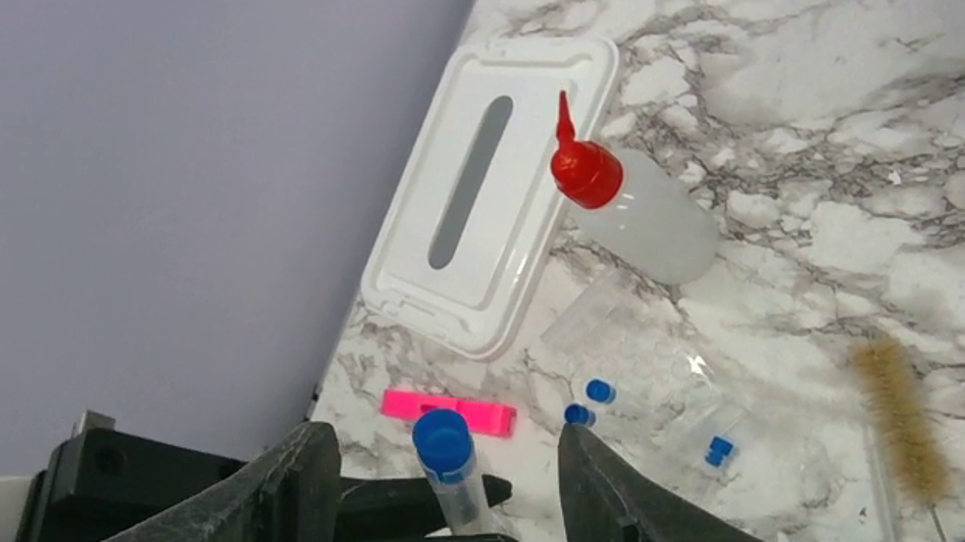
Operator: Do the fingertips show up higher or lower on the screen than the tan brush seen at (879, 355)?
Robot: Lower
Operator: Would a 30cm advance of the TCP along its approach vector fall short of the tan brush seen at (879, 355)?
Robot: No
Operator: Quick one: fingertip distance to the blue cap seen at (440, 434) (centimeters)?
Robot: 0.5cm
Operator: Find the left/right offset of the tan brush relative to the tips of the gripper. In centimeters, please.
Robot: Right 23.5cm
